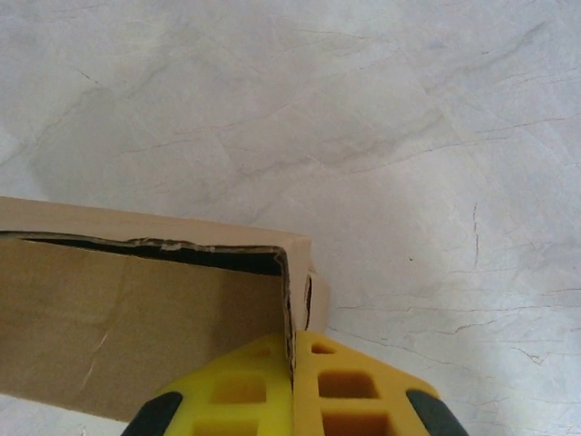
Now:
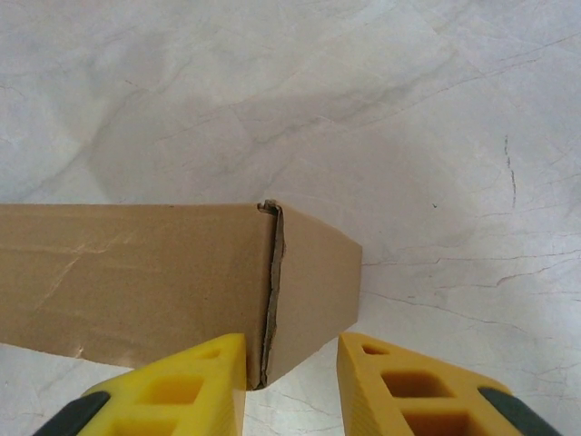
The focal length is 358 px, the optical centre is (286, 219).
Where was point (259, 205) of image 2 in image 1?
moved
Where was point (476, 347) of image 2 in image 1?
[433, 383]
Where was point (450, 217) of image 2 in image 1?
[423, 270]
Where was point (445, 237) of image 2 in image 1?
[417, 288]
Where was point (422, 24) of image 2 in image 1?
[414, 80]
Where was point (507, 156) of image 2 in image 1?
[474, 221]
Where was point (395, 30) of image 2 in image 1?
[389, 81]
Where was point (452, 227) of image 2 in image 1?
[424, 280]
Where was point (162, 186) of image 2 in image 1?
[131, 206]
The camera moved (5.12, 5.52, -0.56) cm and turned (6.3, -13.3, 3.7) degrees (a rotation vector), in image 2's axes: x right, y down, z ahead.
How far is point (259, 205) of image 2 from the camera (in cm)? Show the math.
Same point in image 1: it moved, so can't triangulate
Depth ≈ 10.0 cm
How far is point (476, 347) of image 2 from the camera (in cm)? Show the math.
Same point in image 1: (433, 383)
Lens distortion: small
Without the rotation = (433, 383) rotated by (-6.3, 13.3, -3.7) degrees = (572, 448)
Shift in y = 448 - 347 = 101 px
Pixels from centre = 448 - 219 = 229 px
Depth = (focal length · move down - pixels from centre · move ahead) / shift = (358 · 5.52 - 229 · (-0.56)) / 101 = (1976.16 - (-128.24)) / 101 = 2104.4 / 101 = 20.8 cm
